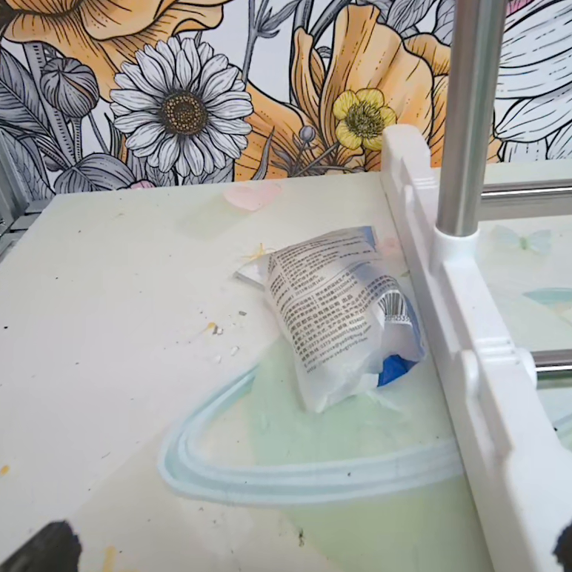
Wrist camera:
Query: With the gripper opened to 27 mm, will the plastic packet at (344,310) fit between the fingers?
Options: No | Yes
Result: No
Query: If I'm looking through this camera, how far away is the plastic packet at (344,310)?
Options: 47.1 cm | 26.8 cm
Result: 26.8 cm
